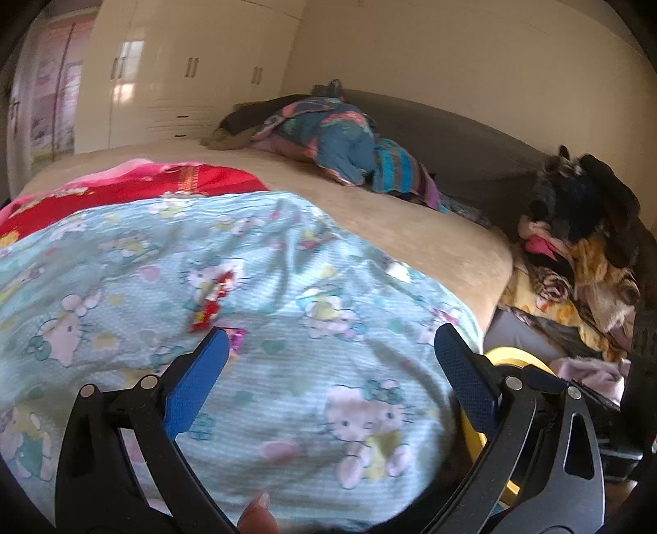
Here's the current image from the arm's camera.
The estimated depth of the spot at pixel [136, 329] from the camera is 21.6 centimeters.
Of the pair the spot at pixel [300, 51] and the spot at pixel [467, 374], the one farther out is the spot at pixel [300, 51].
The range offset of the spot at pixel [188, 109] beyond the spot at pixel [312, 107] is 79.5 centimeters.
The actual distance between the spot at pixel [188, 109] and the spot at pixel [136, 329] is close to 269.6 centimeters.
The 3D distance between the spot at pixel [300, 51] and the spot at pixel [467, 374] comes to 335.8 centimeters.
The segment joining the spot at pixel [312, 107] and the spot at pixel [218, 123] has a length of 175.5 centimeters.
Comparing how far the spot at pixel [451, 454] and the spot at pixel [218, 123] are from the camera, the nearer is the spot at pixel [451, 454].
